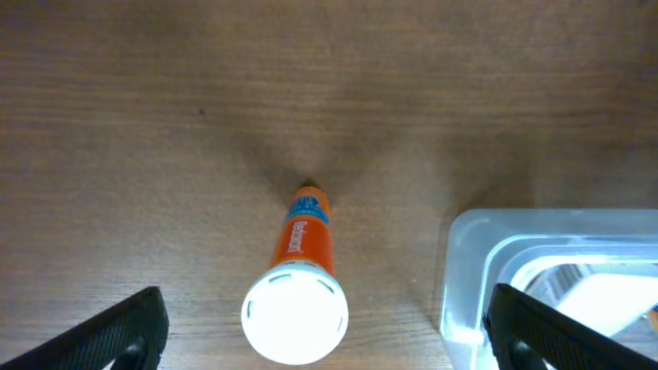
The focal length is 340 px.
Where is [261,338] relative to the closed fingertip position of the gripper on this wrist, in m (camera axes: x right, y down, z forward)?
(-0.021, 0.016, 0.014)

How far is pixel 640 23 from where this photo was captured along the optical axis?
22.0 centimetres

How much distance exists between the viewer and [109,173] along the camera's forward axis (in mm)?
237

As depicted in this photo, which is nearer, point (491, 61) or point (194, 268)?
point (491, 61)

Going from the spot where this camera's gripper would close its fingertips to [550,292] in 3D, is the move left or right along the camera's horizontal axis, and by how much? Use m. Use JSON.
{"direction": "right", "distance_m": 0.124}

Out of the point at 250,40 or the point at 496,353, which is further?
the point at 250,40

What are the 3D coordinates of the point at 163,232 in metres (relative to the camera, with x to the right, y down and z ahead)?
(-0.123, 0.035, 0.246)

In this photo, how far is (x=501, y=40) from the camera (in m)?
0.22

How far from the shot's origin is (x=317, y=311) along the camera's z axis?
4.22 inches

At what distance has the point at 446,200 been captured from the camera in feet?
0.80

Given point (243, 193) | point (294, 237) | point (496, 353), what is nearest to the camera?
point (496, 353)

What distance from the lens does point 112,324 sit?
73mm

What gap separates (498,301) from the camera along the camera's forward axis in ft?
0.30

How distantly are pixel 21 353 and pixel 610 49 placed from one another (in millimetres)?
491

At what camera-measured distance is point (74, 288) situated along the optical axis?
0.25 meters

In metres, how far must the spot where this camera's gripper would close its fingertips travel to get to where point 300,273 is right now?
0.01

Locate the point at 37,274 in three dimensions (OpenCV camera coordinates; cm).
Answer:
(-22.3, 6.8, 25.1)

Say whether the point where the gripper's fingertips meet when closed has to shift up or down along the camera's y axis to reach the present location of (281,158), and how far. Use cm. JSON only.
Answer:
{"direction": "up", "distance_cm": 5.3}

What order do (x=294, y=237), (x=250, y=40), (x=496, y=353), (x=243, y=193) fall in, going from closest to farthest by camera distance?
(x=496, y=353), (x=294, y=237), (x=250, y=40), (x=243, y=193)

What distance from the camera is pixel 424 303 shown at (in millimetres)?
260

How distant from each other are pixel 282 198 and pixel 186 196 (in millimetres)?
69

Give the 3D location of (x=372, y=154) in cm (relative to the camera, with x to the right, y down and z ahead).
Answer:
(3.0, -2.2, 23.6)

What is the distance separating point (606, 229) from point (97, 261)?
1.260 feet

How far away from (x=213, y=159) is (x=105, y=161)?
0.253ft

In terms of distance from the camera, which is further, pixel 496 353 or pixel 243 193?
pixel 243 193

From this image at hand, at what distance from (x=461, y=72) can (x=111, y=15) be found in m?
0.23
